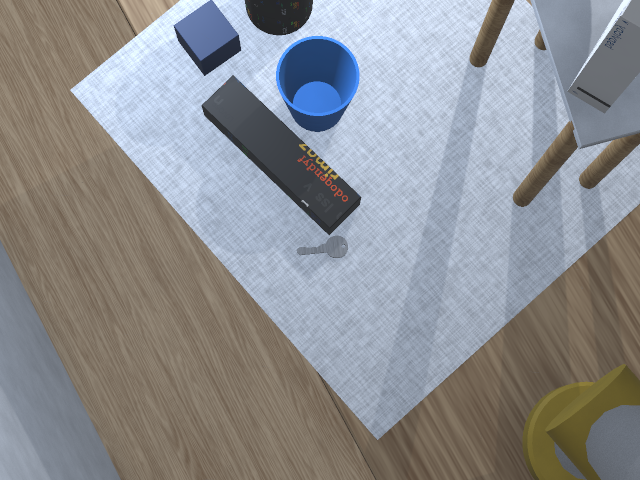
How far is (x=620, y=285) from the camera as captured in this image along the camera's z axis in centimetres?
120.6

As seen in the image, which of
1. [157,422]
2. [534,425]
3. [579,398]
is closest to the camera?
[579,398]

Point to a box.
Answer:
(281, 155)

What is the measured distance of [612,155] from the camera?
110.1 cm

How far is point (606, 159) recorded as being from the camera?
1.119 meters

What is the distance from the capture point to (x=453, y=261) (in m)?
1.207

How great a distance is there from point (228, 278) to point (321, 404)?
253mm

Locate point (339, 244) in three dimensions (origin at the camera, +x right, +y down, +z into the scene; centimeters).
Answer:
(2.0, 0.5, 120.6)

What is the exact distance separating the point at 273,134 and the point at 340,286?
0.168 m

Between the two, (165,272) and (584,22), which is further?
(165,272)

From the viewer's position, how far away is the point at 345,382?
1.184 m

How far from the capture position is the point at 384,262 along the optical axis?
1207 millimetres

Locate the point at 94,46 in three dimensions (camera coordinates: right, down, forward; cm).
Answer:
(-38.0, -32.6, 199.6)

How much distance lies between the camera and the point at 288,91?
47.24 inches

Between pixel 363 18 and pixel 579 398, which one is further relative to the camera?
pixel 363 18

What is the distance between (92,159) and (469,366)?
0.969m

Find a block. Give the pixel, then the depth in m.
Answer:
[207, 37], 1.199 m

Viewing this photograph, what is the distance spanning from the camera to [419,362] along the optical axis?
1188 millimetres

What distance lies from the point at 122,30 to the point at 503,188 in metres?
0.986
